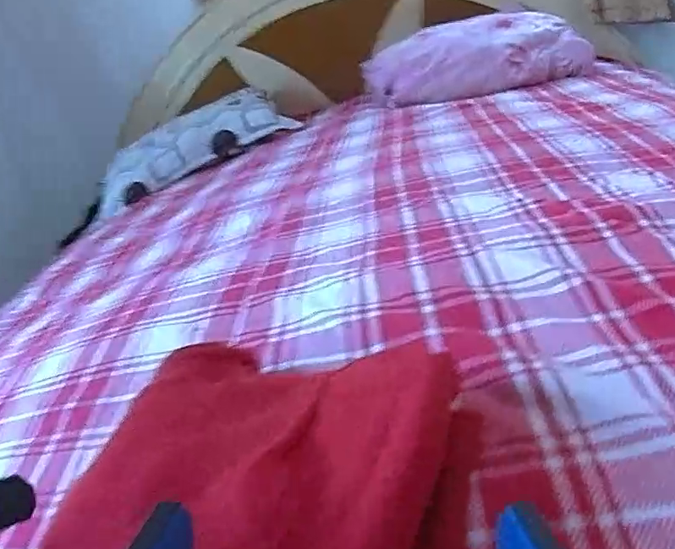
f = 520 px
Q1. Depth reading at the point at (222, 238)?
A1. 676 mm or so.

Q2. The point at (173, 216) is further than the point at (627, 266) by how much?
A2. By about 633 mm.

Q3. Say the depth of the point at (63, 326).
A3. Somewhere near 589 mm.

